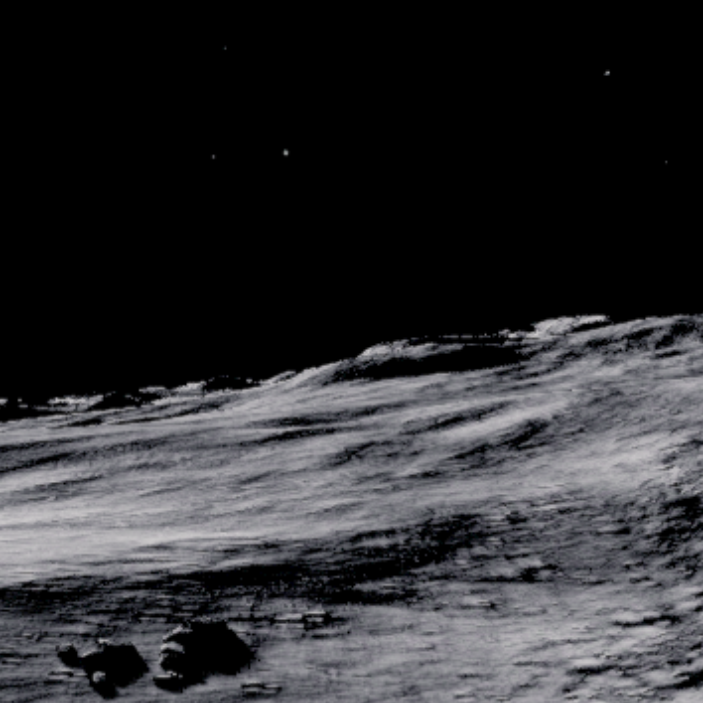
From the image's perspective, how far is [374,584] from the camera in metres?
24.3

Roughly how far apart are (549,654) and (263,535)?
19.4 m

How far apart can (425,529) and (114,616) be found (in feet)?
59.3

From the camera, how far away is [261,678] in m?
15.1

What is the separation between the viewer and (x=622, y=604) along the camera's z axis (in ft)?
69.7

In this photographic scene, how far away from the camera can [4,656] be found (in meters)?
15.7

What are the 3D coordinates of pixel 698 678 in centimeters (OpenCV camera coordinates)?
(939, 886, 1503)

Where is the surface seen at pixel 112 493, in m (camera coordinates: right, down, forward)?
(-20.60, 13.00, 56.60)

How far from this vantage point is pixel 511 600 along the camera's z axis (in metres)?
22.2

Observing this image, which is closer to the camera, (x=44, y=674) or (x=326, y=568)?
(x=44, y=674)

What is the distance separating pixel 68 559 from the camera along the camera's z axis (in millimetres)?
26546

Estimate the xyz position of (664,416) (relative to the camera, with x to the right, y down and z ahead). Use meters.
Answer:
(32.08, 6.89, 61.74)

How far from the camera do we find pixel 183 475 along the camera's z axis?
63.4 metres

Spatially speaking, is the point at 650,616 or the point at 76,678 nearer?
the point at 76,678

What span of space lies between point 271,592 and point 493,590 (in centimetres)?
862

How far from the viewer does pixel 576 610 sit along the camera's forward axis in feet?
68.6

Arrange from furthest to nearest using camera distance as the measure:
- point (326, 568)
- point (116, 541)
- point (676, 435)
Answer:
1. point (676, 435)
2. point (116, 541)
3. point (326, 568)

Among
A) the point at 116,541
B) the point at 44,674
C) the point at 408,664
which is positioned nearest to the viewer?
the point at 44,674

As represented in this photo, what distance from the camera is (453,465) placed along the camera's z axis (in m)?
54.5

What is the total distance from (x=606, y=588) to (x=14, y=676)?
19.9m

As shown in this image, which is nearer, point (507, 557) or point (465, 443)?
point (507, 557)

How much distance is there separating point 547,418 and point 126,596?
58164 mm

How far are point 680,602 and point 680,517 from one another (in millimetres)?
11555
